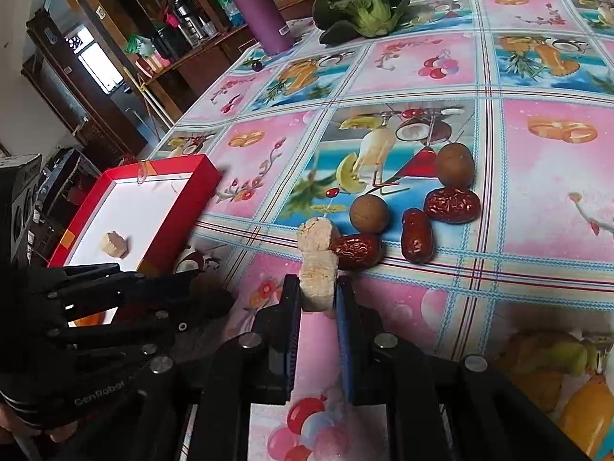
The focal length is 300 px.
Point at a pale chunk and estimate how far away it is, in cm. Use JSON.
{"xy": [319, 278], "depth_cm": 12.0}
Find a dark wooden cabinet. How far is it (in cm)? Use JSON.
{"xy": [96, 27], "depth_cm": 141.7}
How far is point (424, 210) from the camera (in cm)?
14.6
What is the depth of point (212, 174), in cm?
26.2
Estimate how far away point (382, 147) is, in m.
0.20
